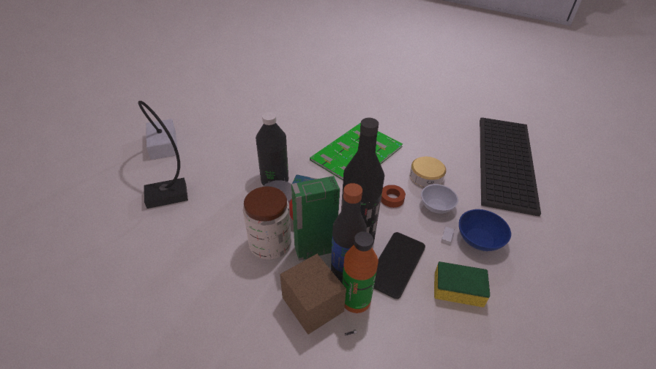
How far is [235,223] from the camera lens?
0.916 m

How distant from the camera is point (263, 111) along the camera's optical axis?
48.51 inches

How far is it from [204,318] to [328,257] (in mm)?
264

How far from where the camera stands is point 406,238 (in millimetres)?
886

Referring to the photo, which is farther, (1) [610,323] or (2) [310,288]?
(1) [610,323]

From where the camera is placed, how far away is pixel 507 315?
0.770 metres

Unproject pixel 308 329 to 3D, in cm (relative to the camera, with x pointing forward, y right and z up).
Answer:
(72.2, -3.4, -25.3)

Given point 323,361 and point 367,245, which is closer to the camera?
point 367,245

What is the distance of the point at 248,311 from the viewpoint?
0.764m

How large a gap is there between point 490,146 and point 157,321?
894mm

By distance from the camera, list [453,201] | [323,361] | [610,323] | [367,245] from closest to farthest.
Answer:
[367,245]
[323,361]
[610,323]
[453,201]

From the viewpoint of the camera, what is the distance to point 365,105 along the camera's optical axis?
49.90 inches

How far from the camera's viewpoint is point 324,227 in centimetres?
79.9

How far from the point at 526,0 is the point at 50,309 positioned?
194.9 centimetres

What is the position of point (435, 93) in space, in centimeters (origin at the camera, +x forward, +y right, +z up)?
(132.9, 34.6, 29.2)

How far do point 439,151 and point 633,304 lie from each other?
0.535m

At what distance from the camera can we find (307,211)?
754mm

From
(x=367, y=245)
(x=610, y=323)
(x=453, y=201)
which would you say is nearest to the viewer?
(x=367, y=245)

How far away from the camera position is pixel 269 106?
125.3 centimetres

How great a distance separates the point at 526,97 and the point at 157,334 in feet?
4.052

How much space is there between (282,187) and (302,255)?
18.4 cm

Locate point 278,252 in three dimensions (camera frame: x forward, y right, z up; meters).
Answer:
(0.836, -0.100, -0.138)
